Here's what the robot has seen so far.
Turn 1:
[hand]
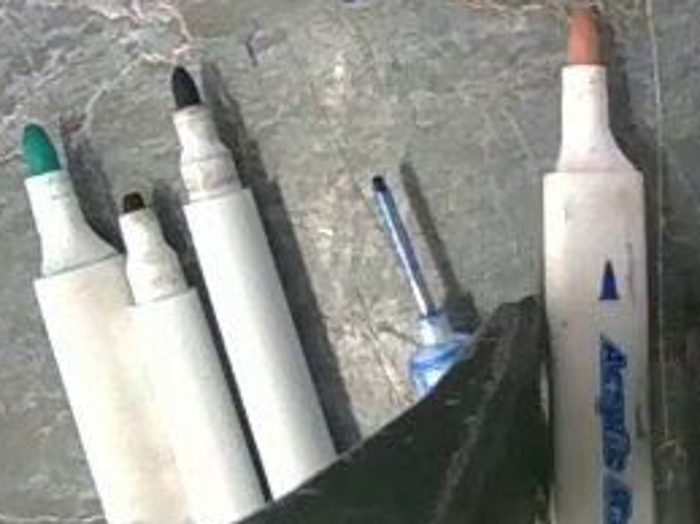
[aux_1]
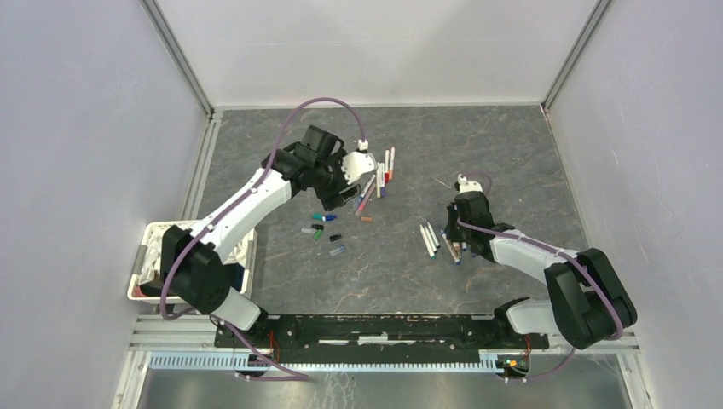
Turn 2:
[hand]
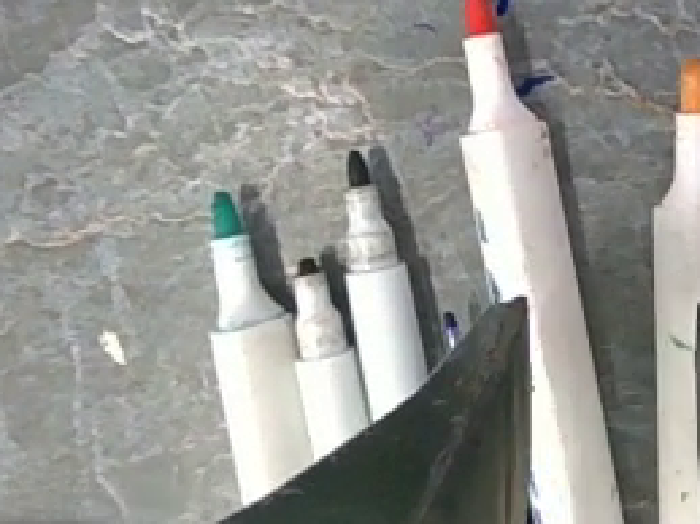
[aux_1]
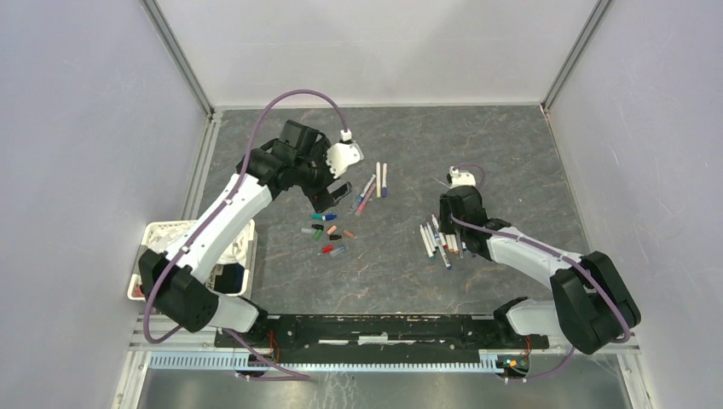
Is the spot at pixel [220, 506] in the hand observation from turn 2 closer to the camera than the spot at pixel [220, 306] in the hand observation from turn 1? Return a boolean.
false

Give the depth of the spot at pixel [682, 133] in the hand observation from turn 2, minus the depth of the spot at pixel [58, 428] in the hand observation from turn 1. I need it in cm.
-2.5 cm

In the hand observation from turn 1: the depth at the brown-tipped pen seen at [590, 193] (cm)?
14.1 cm

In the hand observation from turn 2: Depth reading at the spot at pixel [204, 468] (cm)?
19.6 cm

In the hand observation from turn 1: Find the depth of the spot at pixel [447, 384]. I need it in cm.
11.4 cm

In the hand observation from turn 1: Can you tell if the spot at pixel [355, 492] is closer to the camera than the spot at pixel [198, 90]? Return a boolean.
true

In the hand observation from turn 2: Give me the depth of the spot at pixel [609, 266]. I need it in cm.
17.0 cm

